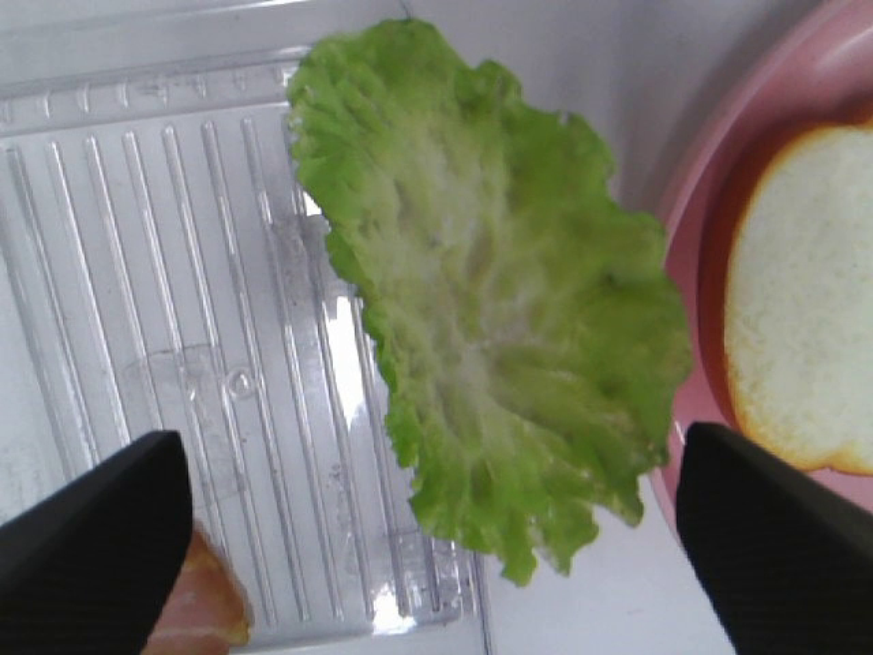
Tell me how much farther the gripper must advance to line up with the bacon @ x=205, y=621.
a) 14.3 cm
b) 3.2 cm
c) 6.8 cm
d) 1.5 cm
c
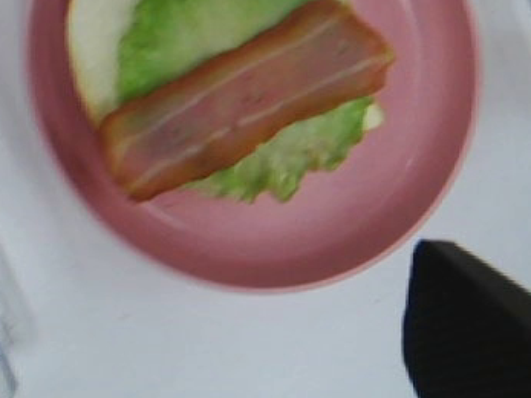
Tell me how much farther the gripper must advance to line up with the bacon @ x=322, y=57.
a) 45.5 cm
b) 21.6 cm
b
